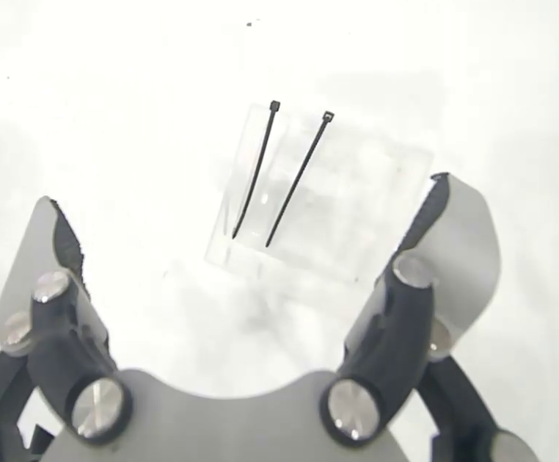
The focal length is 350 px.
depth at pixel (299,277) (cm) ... 22.1
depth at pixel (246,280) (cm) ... 22.7
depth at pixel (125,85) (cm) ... 20.7
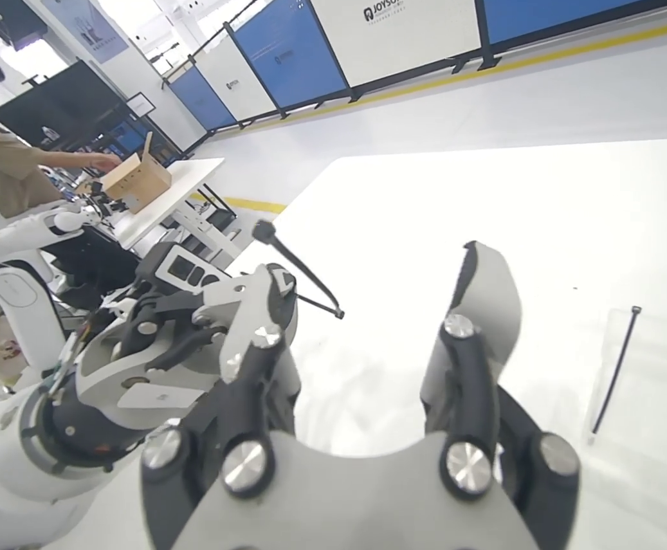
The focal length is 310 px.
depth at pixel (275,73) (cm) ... 331.1
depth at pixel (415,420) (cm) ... 25.2
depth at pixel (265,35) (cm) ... 299.7
